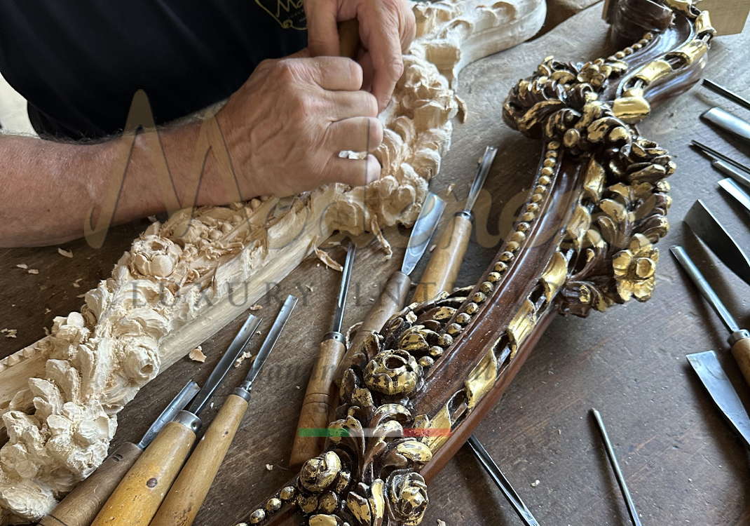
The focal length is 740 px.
Query: Please determine how far apart the metal shaft of tool at (269, 342) and the wood carving chisel at (322, 382) are. In m, please.
Result: 0.07
Query: farther from camera: the spot at pixel (678, 30) or the wood carving chisel at (322, 382)?
Result: spot at pixel (678, 30)
Query: Where along the depth axis is the metal shaft of tool at (269, 342), counting from the camera in m?
Result: 0.58
Query: Say how far the spot at pixel (198, 16) is from the spot at pixel (383, 225). In m, please.
Result: 0.27
Query: What's the length of the vector from the spot at pixel (392, 65) to the spot at pixel (678, 30) in m?
Result: 0.31
Query: The spot at pixel (198, 16): more than 0.31 m from the lens or not?
Result: Yes.
